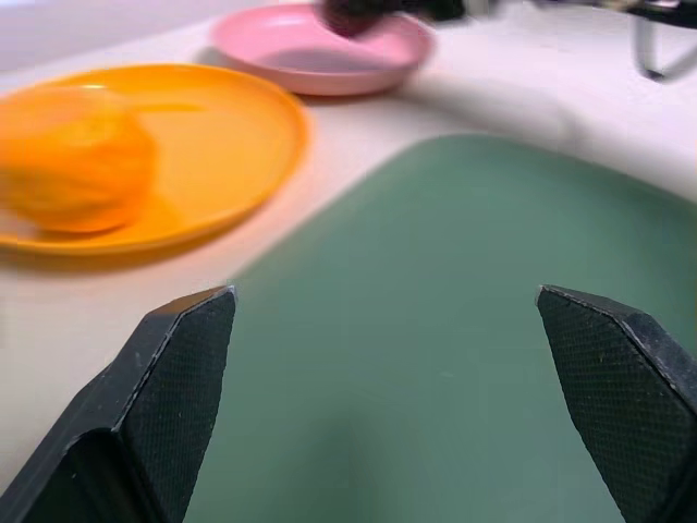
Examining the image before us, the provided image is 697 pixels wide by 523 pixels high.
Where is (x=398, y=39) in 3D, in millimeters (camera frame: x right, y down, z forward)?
(49, -220, 418)

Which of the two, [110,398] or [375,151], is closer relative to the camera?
[110,398]

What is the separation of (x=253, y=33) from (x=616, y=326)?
0.45m

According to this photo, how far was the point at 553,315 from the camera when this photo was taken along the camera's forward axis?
0.10 m

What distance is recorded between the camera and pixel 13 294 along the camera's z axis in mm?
189

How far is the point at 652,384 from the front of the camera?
64 mm

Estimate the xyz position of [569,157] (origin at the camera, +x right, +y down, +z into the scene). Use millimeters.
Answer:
(150, -72, 289)

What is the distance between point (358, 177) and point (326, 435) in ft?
0.54

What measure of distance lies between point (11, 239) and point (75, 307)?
4.3 centimetres

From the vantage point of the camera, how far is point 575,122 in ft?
1.09

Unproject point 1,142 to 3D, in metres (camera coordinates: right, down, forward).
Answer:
(-0.143, -0.050, 0.175)

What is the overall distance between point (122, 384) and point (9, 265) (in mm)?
190

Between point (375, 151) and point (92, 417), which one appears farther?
point (375, 151)

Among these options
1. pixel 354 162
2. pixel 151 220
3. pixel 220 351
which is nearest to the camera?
pixel 220 351

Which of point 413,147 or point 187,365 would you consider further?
point 413,147

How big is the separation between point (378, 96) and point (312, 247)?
19.5 centimetres

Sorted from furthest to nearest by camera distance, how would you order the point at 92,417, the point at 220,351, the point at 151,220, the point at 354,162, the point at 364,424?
1. the point at 354,162
2. the point at 151,220
3. the point at 364,424
4. the point at 220,351
5. the point at 92,417

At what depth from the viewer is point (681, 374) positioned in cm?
6.3

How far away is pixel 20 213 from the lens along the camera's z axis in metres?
0.19

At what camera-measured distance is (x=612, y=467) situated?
7.4cm

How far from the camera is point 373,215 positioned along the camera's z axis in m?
0.23

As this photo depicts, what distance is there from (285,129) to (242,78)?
70mm

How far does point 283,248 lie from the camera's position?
0.703 feet
